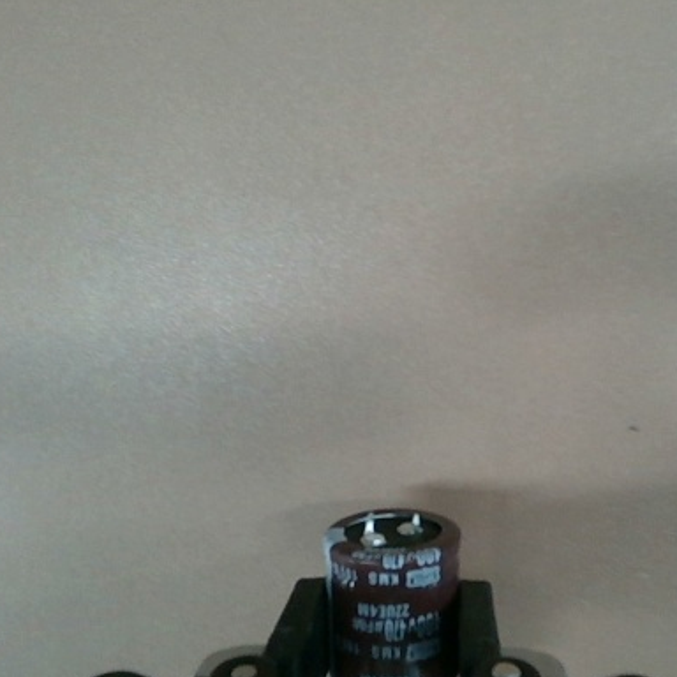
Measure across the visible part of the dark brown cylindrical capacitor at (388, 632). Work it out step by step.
Real span ≈ 2.5 cm
Endpoints: (332, 632), (453, 632)
Apparent span = 453 - 332 = 121 px
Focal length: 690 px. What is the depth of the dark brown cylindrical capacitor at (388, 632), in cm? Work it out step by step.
Depth = focal length × real span / apparent span = 690 × 2.5 / 121 = 14.3 cm
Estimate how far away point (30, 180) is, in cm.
18.1
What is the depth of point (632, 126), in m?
0.16
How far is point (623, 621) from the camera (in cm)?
18.2
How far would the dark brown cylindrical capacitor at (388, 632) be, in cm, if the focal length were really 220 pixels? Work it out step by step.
Depth = focal length × real span / apparent span = 220 × 2.5 / 121 = 4.5 cm
